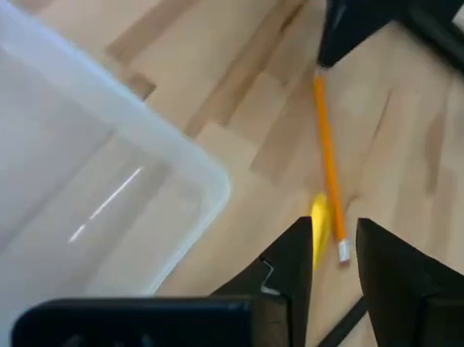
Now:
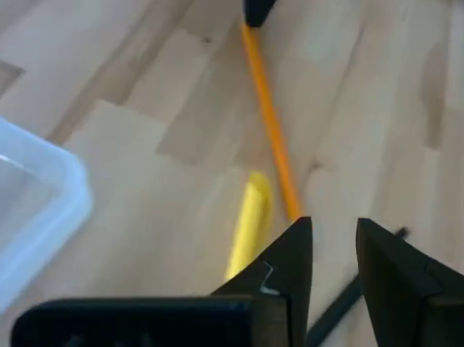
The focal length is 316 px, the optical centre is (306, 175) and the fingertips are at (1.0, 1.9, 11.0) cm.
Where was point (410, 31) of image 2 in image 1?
[422, 100]
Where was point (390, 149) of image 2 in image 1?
[402, 191]
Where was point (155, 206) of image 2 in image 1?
[249, 212]
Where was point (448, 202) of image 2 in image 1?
[436, 238]
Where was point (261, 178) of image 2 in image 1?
[320, 201]
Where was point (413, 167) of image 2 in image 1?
[416, 208]
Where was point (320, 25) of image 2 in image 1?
[362, 85]
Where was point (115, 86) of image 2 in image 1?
[220, 110]
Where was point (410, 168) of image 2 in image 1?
[414, 208]
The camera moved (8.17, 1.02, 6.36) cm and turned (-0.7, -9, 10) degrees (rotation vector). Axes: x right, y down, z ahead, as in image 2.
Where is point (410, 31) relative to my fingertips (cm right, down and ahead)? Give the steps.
In image 1: (422, 100)
Lens distortion: small
Without the rotation = (422, 100) rotated by (0.7, 9, -10) degrees = (466, 65)
Shift in x = 466 − 410 = 56 px
Pixels from centre = 466 − 306 = 160 px
Depth = (focal length × move right − pixels from centre × move ahead) / shift = (316 × 8.17 − 160 × 6.36) / 56 = (2581.72 − 1017.6) / 56 = 1564.12 / 56 = 27.9 cm
Right of the camera ≈ 9.3 cm
Down from the camera ≈ -12.9 cm
From the fingertips = (right, down, depth) − fingertips = (9.3, -12.9, 27.9) − (1.0, 1.9, 11.0) = (8.3, -14.8, 16.9) cm
Between the fingers? no
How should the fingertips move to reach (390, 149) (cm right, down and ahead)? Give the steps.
In image 1: (402, 191)
Lens distortion: small
Without the rotation = (402, 191) rotated by (0.7, 9, -10) degrees = (460, 166)
Shift in x = 460 − 390 = 70 px
Pixels from centre = 460 − 306 = 154 px
Depth = (focal length × move right − pixels from centre × move ahead) / shift = (316 × 8.17 − 154 × 6.36) / 70 = (2581.72 − 979.44) / 70 = 1602.28 / 70 = 22.9 cm
Right of the camera = (x − centre x) × depth / focal length = (390 − 306) × 22.9 / 316 = 6.1 cm
Down from the camera = (y − centre y) × depth / focal length = (149 − 175) × 22.9 / 316 = -1.9 cm
From the fingertips = (right, down, depth) − fingertips = (6.1, -1.9, 22.9) − (1.0, 1.9, 11.0) = (5.1, -3.8, 11.9) cm
Between the fingers? no
